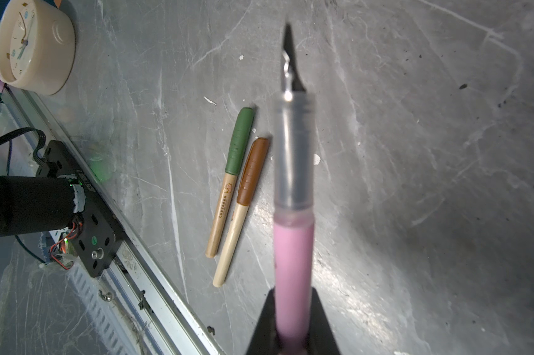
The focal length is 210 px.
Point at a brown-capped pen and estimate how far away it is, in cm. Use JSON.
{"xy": [257, 155], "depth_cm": 18.2}
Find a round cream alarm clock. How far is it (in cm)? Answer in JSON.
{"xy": [49, 57], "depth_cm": 29.1}
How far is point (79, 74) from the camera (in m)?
0.303
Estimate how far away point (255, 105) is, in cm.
19.7
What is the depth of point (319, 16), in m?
0.177
